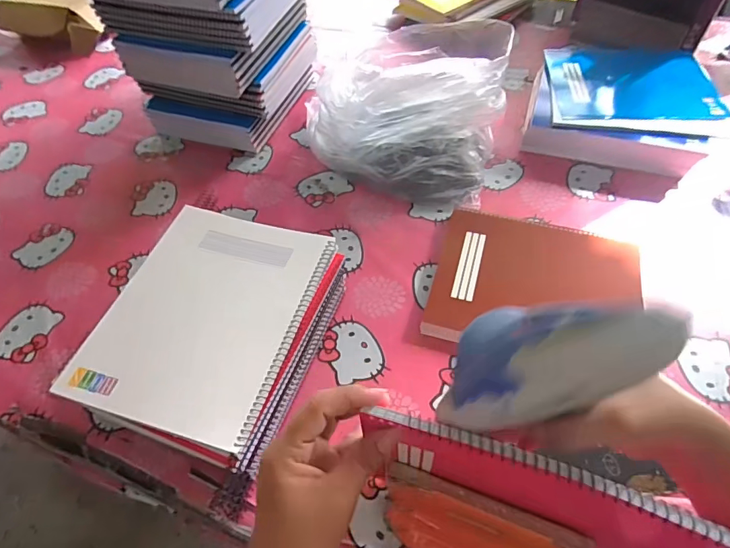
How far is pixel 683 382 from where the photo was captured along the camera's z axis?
49.7 centimetres

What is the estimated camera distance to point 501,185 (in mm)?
696

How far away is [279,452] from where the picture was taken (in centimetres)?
26.7

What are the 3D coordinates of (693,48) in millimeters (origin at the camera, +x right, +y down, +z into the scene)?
(641, -439, 859)

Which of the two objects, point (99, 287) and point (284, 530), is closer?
point (284, 530)

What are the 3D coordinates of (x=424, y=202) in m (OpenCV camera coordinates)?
(0.091, -0.108, 0.671)

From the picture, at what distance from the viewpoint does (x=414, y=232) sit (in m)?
0.647

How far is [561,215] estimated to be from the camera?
645 mm

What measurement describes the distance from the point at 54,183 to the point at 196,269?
0.429m

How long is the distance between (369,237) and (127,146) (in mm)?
500

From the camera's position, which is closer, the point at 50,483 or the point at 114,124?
the point at 114,124

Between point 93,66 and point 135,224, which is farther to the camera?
point 93,66

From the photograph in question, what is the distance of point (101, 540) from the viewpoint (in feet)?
4.237

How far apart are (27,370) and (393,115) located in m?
0.572

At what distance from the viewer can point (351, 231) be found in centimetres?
65.3

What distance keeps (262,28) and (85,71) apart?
56.7 centimetres

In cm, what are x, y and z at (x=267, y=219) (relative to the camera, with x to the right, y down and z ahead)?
(-14.8, -8.4, 67.7)

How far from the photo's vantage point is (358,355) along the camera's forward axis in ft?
1.763

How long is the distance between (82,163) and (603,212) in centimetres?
85.5

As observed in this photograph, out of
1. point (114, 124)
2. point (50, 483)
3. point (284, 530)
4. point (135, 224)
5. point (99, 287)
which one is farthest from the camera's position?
point (50, 483)

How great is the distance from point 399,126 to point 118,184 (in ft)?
1.562

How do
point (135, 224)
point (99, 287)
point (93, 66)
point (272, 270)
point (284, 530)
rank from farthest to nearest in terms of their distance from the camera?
point (93, 66) > point (135, 224) > point (99, 287) > point (272, 270) > point (284, 530)

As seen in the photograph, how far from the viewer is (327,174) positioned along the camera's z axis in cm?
72.7
